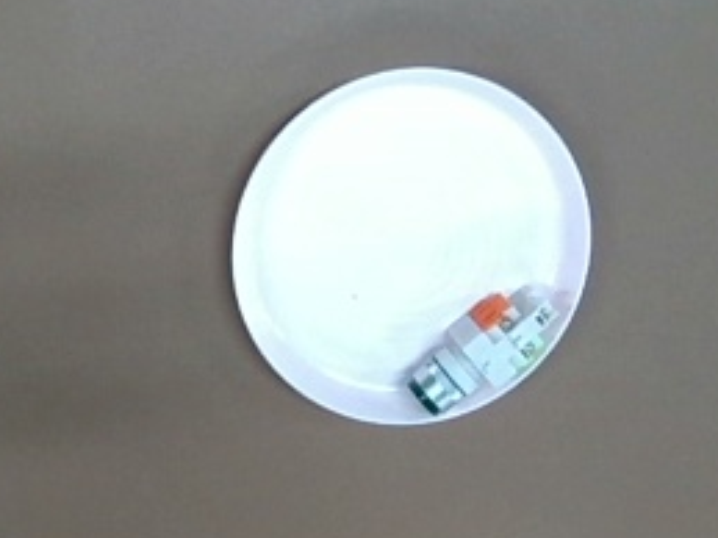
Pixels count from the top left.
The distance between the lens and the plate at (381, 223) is 57cm.
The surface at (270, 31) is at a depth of 55cm.
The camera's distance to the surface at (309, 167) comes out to 56cm.
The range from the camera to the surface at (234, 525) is 60cm.
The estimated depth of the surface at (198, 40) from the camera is 54cm.
